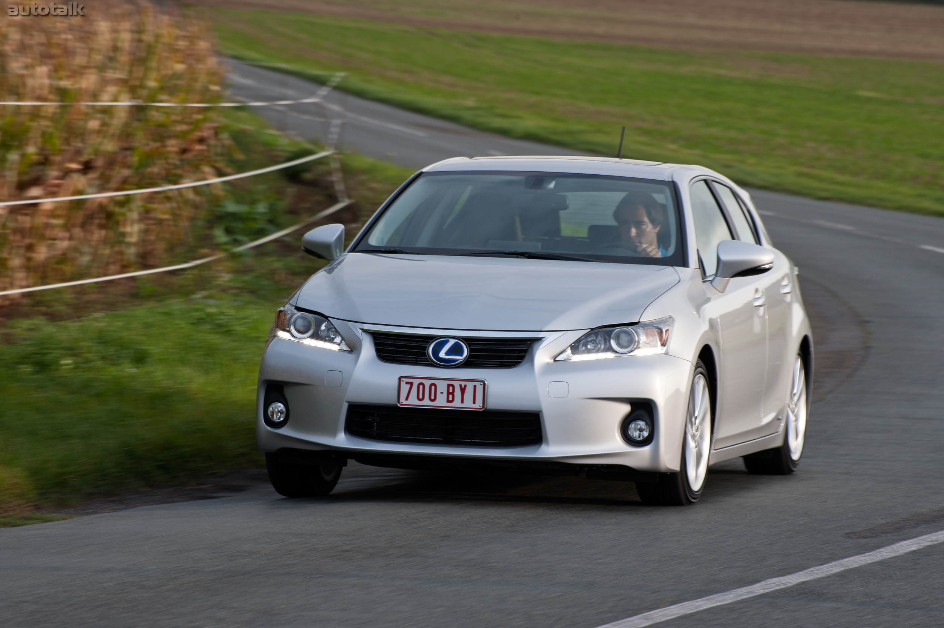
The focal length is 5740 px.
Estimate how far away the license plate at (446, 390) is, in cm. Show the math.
Edge pixels: (398, 390), (485, 395)
Real size ≈ 34.2 cm
Size in pixels = √((485 − 398)² + (395 − 390)²) = 87 px
Depth = focal length × real size ÷ size in pixels = 5740 × 34.2 ÷ 87 = 2256.4 cm
